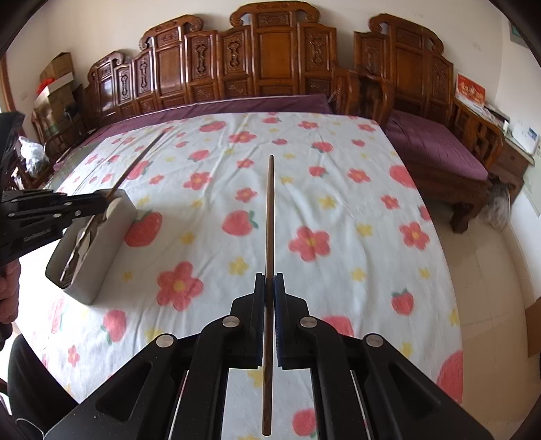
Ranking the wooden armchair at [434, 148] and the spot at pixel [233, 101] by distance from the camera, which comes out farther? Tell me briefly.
the spot at pixel [233, 101]
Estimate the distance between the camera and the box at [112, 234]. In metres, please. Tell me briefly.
0.272 m, roughly.
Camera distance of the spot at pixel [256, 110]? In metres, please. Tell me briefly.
It's about 0.924 m away.
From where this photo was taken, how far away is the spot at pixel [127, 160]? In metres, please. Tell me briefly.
The depth is 0.492 m.
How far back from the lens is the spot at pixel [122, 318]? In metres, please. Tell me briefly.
Estimated at 0.210 m.
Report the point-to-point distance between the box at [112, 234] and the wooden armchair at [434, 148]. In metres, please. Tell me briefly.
Approximately 1.035 m.
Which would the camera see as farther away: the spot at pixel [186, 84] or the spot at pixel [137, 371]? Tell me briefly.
The spot at pixel [186, 84] is the more distant one.
